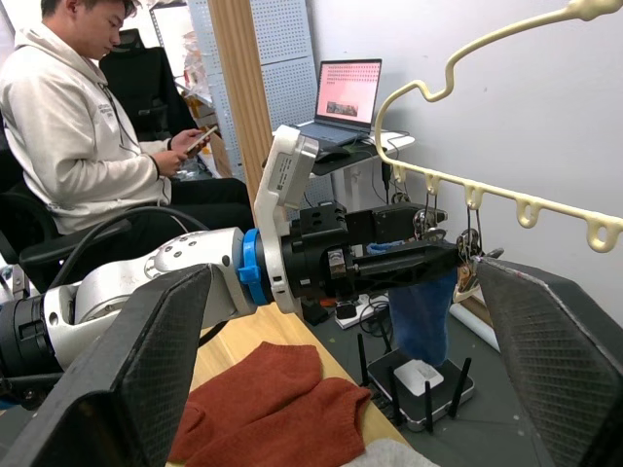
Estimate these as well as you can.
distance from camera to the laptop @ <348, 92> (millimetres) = 1365
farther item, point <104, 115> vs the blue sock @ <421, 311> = point <104, 115>
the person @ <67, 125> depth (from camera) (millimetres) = 886
